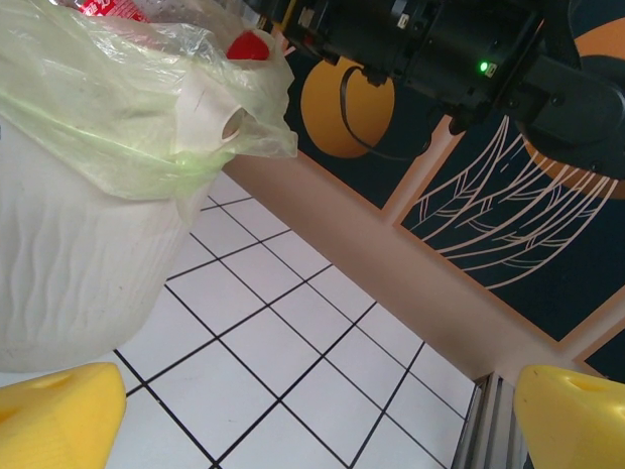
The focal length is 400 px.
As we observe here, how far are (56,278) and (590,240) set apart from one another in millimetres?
646

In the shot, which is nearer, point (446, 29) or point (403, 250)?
point (446, 29)

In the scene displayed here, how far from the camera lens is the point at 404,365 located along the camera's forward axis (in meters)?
0.58

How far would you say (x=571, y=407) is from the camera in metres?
0.07

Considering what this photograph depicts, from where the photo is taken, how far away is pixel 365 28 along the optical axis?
0.24 metres

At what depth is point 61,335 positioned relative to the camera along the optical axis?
0.32 metres

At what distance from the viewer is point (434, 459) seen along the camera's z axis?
0.47 m

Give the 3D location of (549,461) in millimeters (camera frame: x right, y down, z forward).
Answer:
(49, 47, 81)

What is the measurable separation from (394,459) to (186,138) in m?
0.40

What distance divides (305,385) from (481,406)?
0.30 meters

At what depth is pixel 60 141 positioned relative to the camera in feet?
0.69

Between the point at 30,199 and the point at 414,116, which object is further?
the point at 414,116

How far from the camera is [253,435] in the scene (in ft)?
1.27

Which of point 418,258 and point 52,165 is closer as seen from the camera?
point 52,165

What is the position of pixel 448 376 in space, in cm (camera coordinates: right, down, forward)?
(20.8, 21.8, 60.5)

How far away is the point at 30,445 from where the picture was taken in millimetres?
65

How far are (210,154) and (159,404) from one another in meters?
0.24
